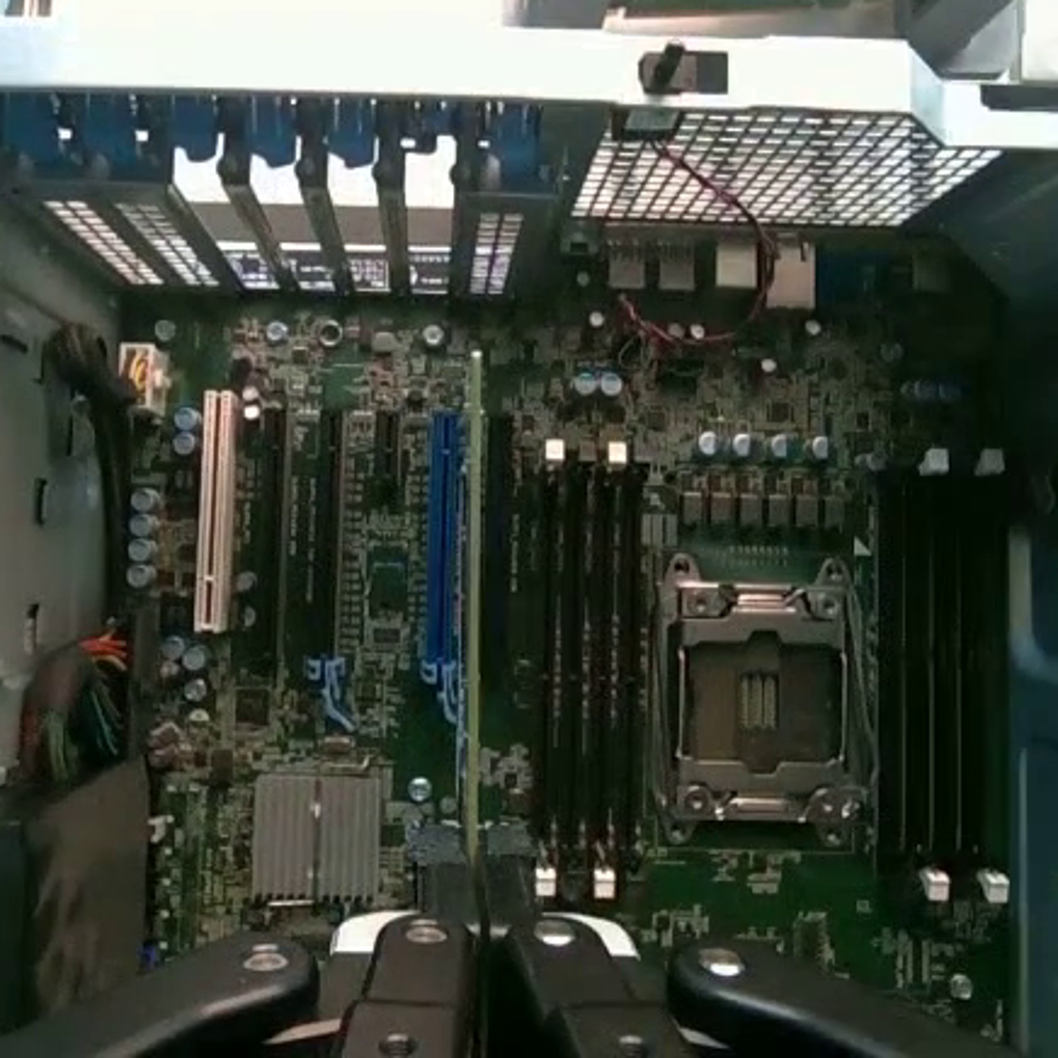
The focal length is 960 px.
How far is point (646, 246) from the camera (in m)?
0.342
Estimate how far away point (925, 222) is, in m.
0.313
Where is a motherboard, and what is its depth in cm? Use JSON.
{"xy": [603, 583], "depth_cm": 34.8}
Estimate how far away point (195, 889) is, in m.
0.342
